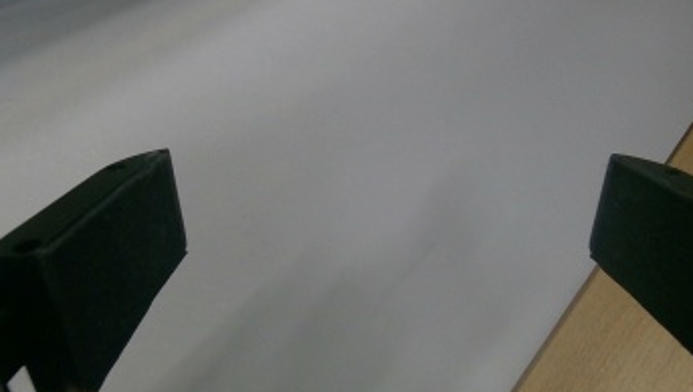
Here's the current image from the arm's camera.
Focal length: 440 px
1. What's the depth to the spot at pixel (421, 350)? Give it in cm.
The spot at pixel (421, 350) appears at a camera distance of 13.1 cm.
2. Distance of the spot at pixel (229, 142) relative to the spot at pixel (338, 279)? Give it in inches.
The estimated distance from the spot at pixel (229, 142) to the spot at pixel (338, 279) is 2.6 in.
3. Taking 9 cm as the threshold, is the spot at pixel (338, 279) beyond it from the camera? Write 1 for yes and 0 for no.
1
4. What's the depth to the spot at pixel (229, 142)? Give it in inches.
The spot at pixel (229, 142) sits 6.4 in from the camera.
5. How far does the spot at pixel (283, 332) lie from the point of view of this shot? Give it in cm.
The z-distance from the camera to the spot at pixel (283, 332) is 13.1 cm.
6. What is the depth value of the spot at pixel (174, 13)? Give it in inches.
The spot at pixel (174, 13) sits 7.8 in from the camera.
